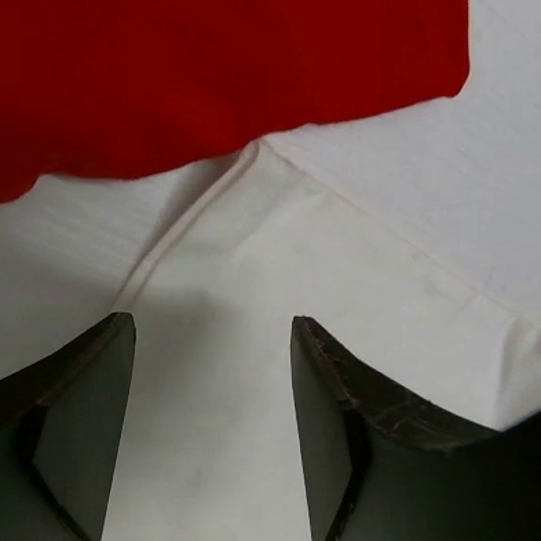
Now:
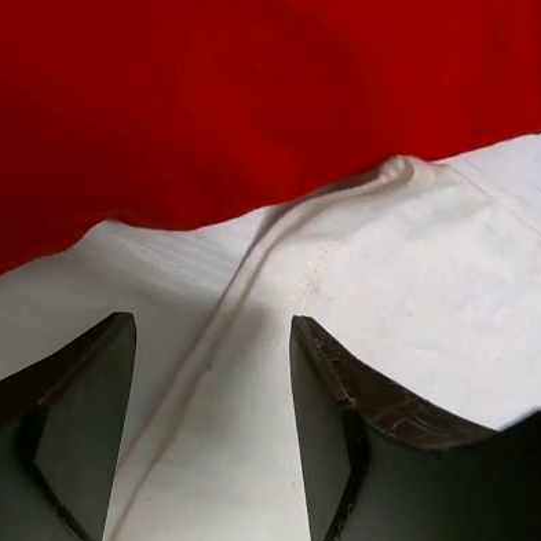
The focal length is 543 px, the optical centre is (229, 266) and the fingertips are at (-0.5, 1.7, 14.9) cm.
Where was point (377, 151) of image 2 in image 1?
[303, 110]
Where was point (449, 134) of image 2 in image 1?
[369, 96]
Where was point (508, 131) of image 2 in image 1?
[422, 94]
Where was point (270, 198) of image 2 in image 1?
[210, 152]
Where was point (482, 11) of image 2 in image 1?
out of view
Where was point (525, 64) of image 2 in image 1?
[434, 32]
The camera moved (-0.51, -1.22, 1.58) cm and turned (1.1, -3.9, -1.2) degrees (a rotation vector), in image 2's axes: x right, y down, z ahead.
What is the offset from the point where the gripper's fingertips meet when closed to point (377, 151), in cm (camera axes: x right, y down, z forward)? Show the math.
In image 1: (303, 110)
Lens distortion: small
Corrected for the turn = (303, 110) rotated by (-1.1, 3.9, 1.2) degrees = (344, 121)
Shift in x = 344 - 377 = -33 px
Pixels from centre = 344 - 229 = 115 px
Depth = (focal length · move right - pixels from centre · move ahead) / shift = (543 · (-0.51) - 115 · 1.58) / (-33) = (-276.93 - 181.7) / (-33) = -458.63 / (-33) = 13.9 cm
Right of the camera = (x - centre x) · depth / focal length = (377 - 229) · 13.9 / 543 = 3.8 cm
Down from the camera = (y - centre y) · depth / focal length = (151 - 266) · 13.9 / 543 = -2.9 cm
Offset = (right, down, depth) - fingertips = (3.8, -2.9, 13.9) - (-0.5, 1.7, 14.9) = (4.3, -4.6, -1.0) cm
Between the fingers? no
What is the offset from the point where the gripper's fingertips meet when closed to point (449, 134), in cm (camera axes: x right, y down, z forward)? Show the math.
In image 1: (369, 96)
Lens distortion: small
Corrected for the turn = (369, 96) rotated by (-1.1, 3.9, 1.2) degrees = (412, 107)
Shift in x = 412 - 449 = -37 px
Pixels from centre = 412 - 229 = 183 px
Depth = (focal length · move right - pixels from centre · move ahead) / shift = (543 · (-0.51) - 183 · 1.58) / (-37) = (-276.93 - 289.14) / (-37) = -566.07 / (-37) = 15.3 cm
Right of the camera = (x - centre x) · depth / focal length = (449 - 229) · 15.3 / 543 = 6.2 cm
Down from the camera = (y - centre y) · depth / focal length = (134 - 266) · 15.3 / 543 = -3.7 cm
Offset = (right, down, depth) - fingertips = (6.2, -3.7, 15.3) - (-0.5, 1.7, 14.9) = (6.7, -5.4, 0.4) cm
Between the fingers? no
